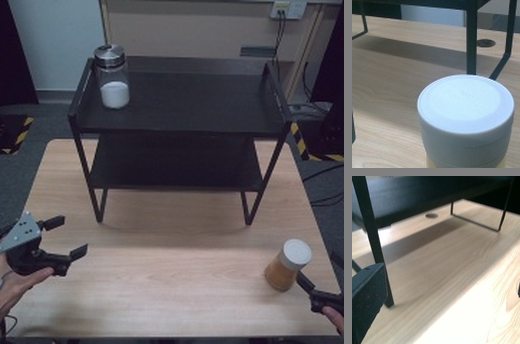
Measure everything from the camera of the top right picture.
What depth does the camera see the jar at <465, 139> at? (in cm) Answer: approximately 12.2 centimetres
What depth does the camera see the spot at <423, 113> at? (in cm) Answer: approximately 13.5 centimetres
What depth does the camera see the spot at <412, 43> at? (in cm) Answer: approximately 72.6 centimetres
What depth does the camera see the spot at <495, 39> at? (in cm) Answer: approximately 71.6 centimetres
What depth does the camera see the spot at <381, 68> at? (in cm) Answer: approximately 60.2 centimetres
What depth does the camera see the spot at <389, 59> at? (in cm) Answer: approximately 64.4 centimetres
